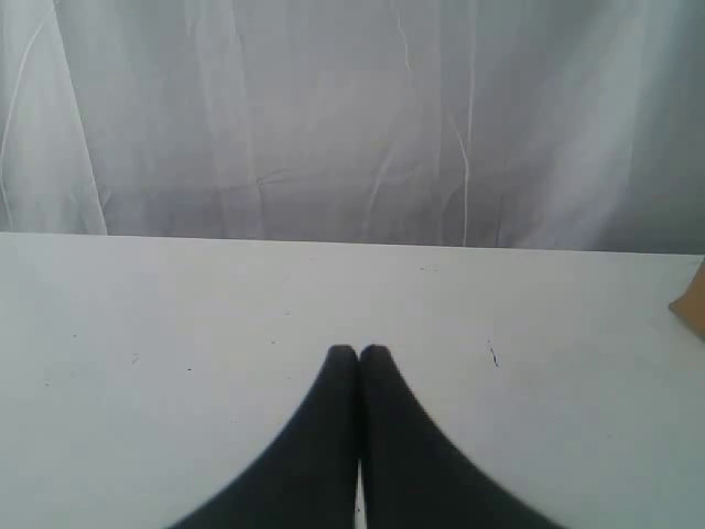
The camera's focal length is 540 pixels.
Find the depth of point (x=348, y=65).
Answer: 0.740 m
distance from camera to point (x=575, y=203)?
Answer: 0.787 m
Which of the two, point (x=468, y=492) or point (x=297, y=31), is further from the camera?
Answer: Point (x=297, y=31)
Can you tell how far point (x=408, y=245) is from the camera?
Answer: 0.841 m
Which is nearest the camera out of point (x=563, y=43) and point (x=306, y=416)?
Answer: Point (x=306, y=416)
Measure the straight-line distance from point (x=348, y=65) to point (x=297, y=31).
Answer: 0.081 m
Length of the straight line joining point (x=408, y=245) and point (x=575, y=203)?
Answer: 0.249 m
